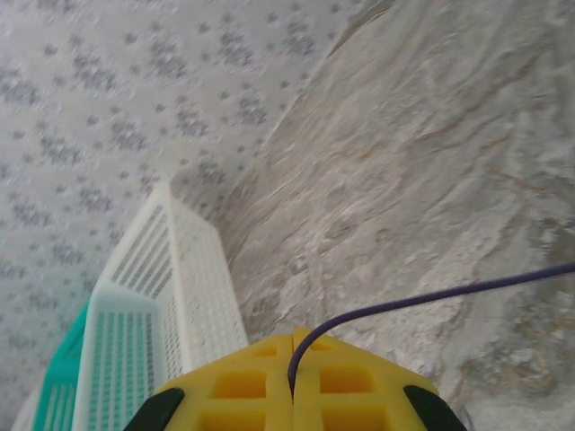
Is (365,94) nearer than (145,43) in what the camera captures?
Yes

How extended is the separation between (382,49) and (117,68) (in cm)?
31.2

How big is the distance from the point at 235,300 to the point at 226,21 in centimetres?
34.0

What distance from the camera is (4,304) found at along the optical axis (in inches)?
22.63

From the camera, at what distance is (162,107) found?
1.522 ft

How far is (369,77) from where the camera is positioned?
381 millimetres

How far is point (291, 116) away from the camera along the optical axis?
0.482 meters

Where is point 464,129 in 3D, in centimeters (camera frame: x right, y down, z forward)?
(13.8, -6.7, 27.3)

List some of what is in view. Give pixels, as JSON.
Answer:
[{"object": "purple cable", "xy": [404, 303]}]

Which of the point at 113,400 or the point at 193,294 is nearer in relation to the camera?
the point at 193,294

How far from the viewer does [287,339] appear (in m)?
0.085

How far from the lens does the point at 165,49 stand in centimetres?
42.4

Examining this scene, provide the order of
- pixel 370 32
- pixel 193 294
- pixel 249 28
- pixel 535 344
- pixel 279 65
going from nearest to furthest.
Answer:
pixel 535 344, pixel 193 294, pixel 370 32, pixel 249 28, pixel 279 65

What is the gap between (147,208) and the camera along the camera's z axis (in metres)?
0.505

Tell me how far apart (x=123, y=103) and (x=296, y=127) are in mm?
223

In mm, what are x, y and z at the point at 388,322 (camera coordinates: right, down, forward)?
(77, 83, 270)

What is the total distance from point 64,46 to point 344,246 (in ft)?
1.248

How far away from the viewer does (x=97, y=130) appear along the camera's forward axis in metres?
0.456
